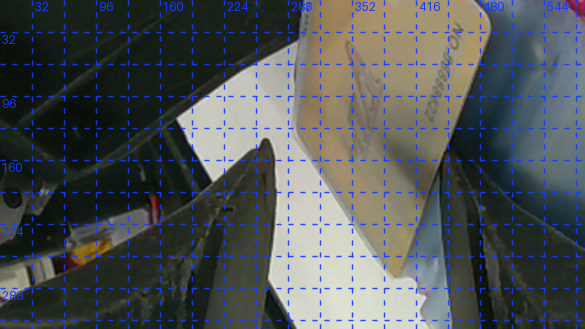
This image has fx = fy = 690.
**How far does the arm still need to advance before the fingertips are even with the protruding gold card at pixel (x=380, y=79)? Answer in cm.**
1.4

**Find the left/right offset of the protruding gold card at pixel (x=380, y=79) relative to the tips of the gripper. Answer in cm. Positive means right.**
+0.5

